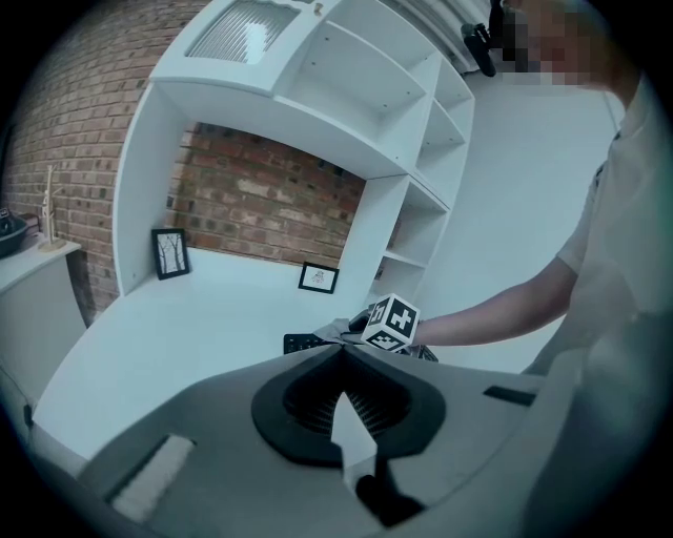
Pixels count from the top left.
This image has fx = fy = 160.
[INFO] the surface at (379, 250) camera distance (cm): 49
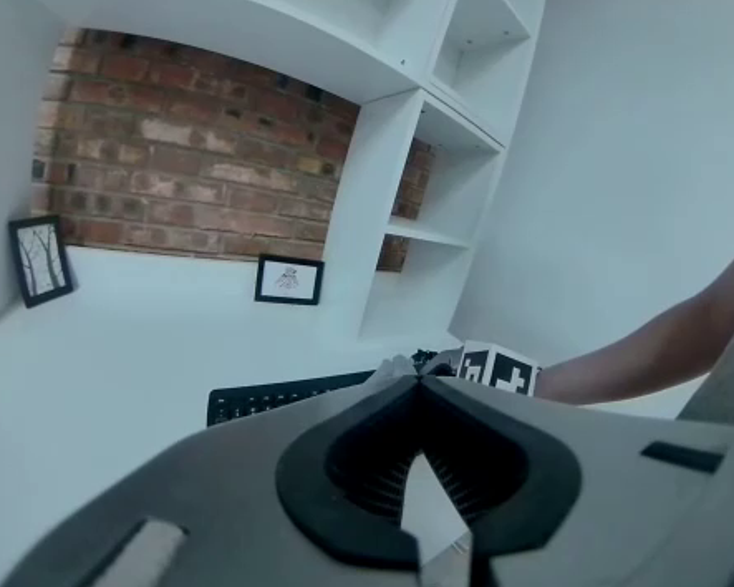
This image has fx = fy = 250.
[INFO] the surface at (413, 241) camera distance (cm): 75
